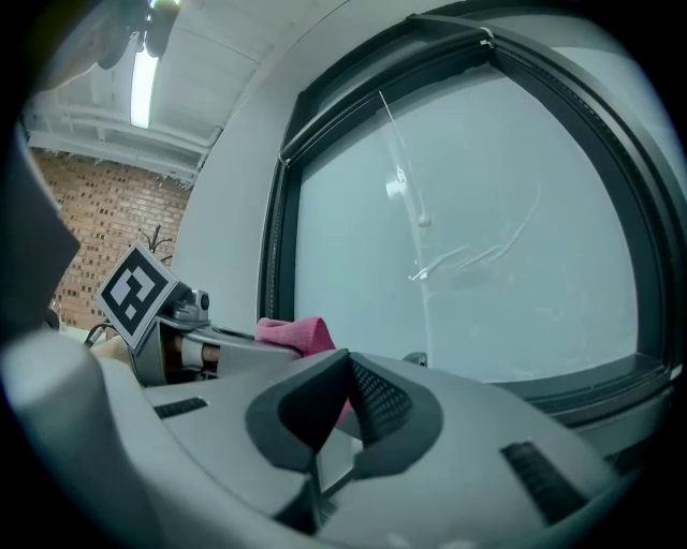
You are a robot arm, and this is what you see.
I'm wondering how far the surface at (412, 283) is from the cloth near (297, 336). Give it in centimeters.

21.8

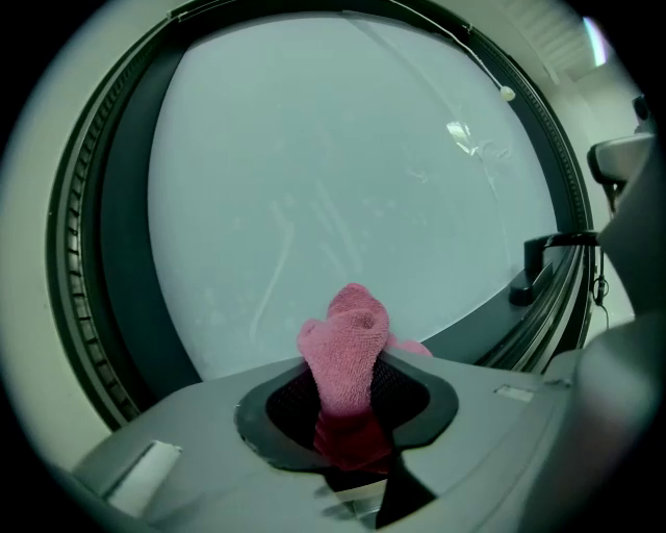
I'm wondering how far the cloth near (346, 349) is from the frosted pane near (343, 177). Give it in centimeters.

12.8

